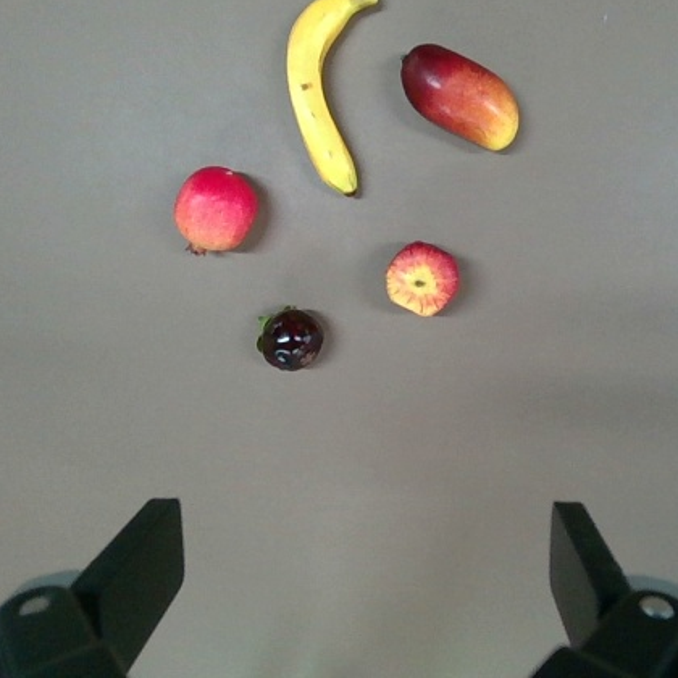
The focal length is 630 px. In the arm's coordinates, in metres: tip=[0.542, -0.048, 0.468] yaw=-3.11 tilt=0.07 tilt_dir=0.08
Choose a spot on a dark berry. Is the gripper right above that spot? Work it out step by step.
Dark berry: pixel (291, 339)
Going straight down, the gripper lands at: (428, 315)
Error right in the picture ≈ -0.129 m
Error up in the picture ≈ -0.015 m
Picture right, in the arm's axes = (cos(yaw), sin(yaw)) = (cos(-3.11), sin(-3.11)) = (-1.000, -0.032)
Picture up, in the arm's axes = (-sin(yaw), cos(yaw)) = (0.032, -1.000)
Move = error right × picture right + error up × picture up = -0.129 × (-1.000, -0.032) + (-0.015) × (0.032, -1.000) = (0.129, 0.019) m
New position = tip + move = (0.542, -0.048) + (0.129, 0.019) = (0.671, -0.029) m
Distance to move = √(0.129² + 0.019²) = 0.130 m
Lined up (within 0.02 m)? 0.130 ≥ 0.02, so no
